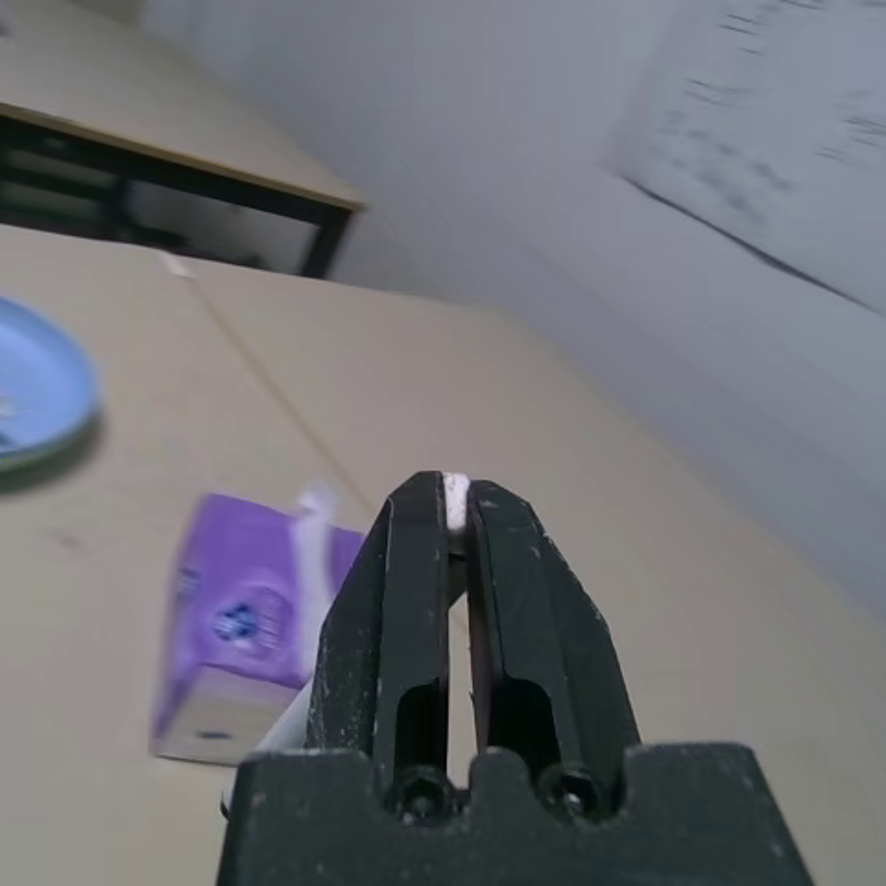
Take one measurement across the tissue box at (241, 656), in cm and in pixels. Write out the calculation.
True size: about 12.9 cm
Endpoints: (226, 763), (263, 505)
Size in the image = sqrt((263 - 226)^2 + (763 - 505)^2) = 261 px
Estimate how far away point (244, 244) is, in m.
2.570
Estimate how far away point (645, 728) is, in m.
0.497
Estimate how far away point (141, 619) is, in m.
0.384
